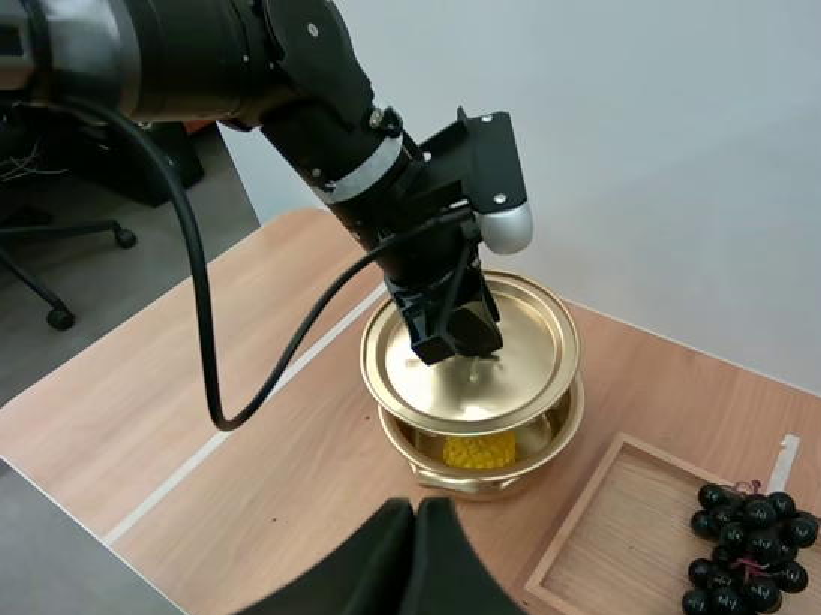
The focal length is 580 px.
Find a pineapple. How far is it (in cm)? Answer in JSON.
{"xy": [480, 451], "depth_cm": 44.8}
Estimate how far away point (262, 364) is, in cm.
59.8
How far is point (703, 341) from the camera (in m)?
0.574
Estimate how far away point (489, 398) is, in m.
0.426
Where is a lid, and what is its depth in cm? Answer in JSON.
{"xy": [477, 365], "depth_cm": 44.5}
